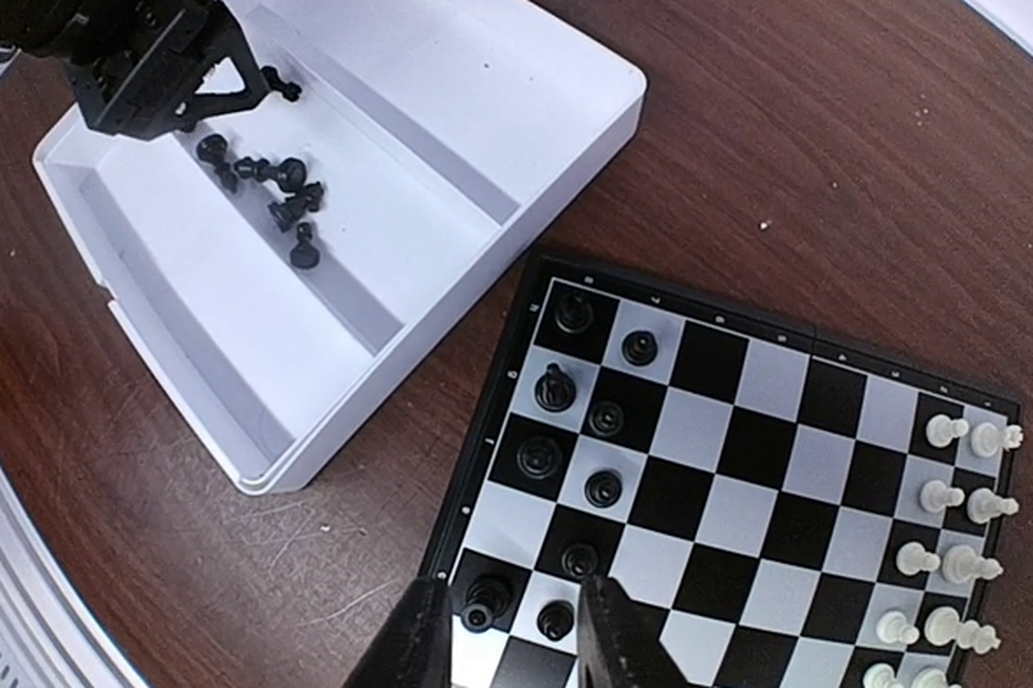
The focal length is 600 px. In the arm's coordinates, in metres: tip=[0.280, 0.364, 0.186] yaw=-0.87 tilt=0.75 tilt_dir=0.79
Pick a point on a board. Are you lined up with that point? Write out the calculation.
Board: pixel (772, 459)
Spot straight below the gripper: (544, 534)
Gap right in the picture ≈ 0.103 m
Gap up in the picture ≈ 0.027 m
Picture right, in the arm's axes = (cos(yaw), sin(yaw)) = (cos(-0.87), sin(-0.87)) = (0.645, -0.764)
Picture up, in the arm's axes = (-sin(yaw), cos(yaw)) = (0.764, 0.645)
Move = gap right · picture right + gap up · picture up = 0.103 · (0.645, -0.764) + 0.027 · (0.764, 0.645) = (0.087, -0.061) m
New position = tip + move = (0.280, 0.364) + (0.087, -0.061) = (0.367, 0.303) m
Distance to move = √(0.087² + (-0.061)²) = 0.106 m
Lined up (within 0.02 m)? 0.106 ≥ 0.02, so no
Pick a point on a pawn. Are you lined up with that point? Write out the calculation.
Pawn: pixel (944, 429)
Spot straight below the gripper: (544, 534)
Gap right in the picture ≈ 0.196 m
Gap up in the picture ≈ 0.028 m
Picture right, in the arm's axes = (cos(yaw), sin(yaw)) = (cos(-0.87), sin(-0.87)) = (0.645, -0.764)
Picture up, in the arm's axes = (-sin(yaw), cos(yaw)) = (0.764, 0.645)
Move = gap right · picture right + gap up · picture up = 0.196 · (0.645, -0.764) + 0.028 · (0.764, 0.645) = (0.148, -0.132) m
New position = tip + move = (0.280, 0.364) + (0.148, -0.132) = (0.428, 0.232) m
Distance to move = √(0.148² + (-0.132)²) = 0.198 m
Lined up (within 0.02 m)? 0.198 ≥ 0.02, so no
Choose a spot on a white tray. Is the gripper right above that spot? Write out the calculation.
White tray: pixel (454, 118)
Spot straight below the gripper: (544, 534)
Gap right in the picture ≈ -0.041 m
Gap up in the picture ≈ 0.213 m
Picture right, in the arm's axes = (cos(yaw), sin(yaw)) = (cos(-0.87), sin(-0.87)) = (0.645, -0.764)
Picture up, in the arm's axes = (-sin(yaw), cos(yaw)) = (0.764, 0.645)
Move = gap right · picture right + gap up · picture up = -0.041 · (0.645, -0.764) + 0.213 · (0.764, 0.645) = (0.136, 0.169) m
New position = tip + move = (0.280, 0.364) + (0.136, 0.169) = (0.416, 0.533) m
Distance to move = √(0.136² + 0.169²) = 0.217 m
Lined up (within 0.02 m)? 0.217 ≥ 0.02, so no
